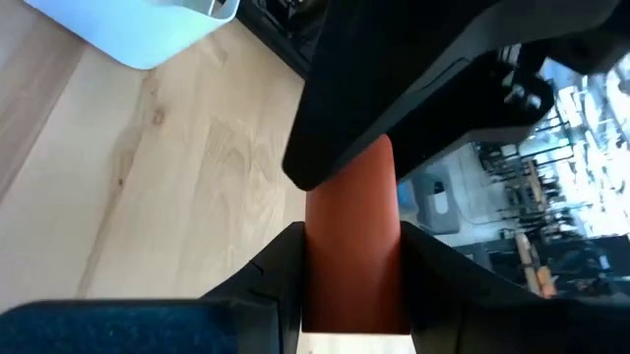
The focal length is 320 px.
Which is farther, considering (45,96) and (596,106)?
(596,106)

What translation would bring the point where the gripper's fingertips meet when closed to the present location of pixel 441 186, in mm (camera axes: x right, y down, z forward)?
(199, -7, 429)

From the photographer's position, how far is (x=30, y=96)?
16.5cm

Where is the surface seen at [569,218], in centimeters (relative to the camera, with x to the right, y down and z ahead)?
(276.9, 43.5, 346.8)

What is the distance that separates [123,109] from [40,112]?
0.043 meters

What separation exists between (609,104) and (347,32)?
4879mm

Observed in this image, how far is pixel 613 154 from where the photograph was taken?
3.466 meters

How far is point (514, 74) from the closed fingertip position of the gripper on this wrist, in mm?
101

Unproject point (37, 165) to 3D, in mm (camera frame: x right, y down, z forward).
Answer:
(-142, -7, 160)

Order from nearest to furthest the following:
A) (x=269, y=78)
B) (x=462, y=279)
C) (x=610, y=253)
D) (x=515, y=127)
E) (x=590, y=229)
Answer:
(x=462, y=279)
(x=515, y=127)
(x=269, y=78)
(x=610, y=253)
(x=590, y=229)

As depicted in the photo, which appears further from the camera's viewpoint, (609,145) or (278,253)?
(609,145)

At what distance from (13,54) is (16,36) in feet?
0.036

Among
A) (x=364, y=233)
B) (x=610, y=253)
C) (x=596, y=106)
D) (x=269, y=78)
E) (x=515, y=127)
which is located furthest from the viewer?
(x=596, y=106)

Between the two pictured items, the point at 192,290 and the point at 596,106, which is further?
the point at 596,106

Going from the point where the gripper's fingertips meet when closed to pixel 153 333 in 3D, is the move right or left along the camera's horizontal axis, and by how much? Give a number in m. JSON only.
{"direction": "left", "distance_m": 0.029}

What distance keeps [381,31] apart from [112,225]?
18.2cm

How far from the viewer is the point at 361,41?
73mm

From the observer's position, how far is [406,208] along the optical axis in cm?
43.3

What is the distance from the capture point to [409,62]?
6.8 centimetres

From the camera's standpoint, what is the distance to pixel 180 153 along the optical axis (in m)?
0.228

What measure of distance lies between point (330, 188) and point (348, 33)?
0.041 meters

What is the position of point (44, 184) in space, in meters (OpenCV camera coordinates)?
(-0.139, 0.003, 0.161)

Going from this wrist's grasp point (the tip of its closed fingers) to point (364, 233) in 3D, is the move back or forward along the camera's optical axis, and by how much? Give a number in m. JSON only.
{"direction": "back", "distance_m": 0.024}

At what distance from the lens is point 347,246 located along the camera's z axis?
0.084 meters

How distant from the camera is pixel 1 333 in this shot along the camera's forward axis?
0.116ft

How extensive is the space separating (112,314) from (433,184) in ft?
1.803

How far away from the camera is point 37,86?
169 mm
